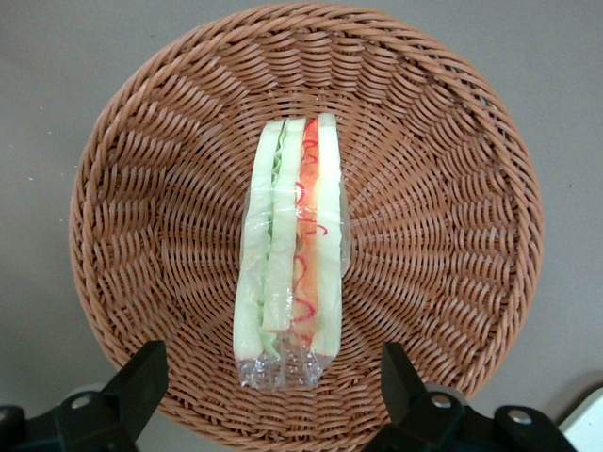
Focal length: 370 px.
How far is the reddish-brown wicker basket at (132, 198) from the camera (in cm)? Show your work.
Actual span ≈ 28.8 cm
Opposite edges: (70, 227), (543, 227)
Apparent span = 543 − 70 = 473 px
Distance = focal length × actual span ÷ apparent span = 370 × 28.8 ÷ 473 = 22.5 cm
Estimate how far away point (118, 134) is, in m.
0.214
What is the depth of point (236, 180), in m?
0.259
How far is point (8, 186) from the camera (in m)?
0.273
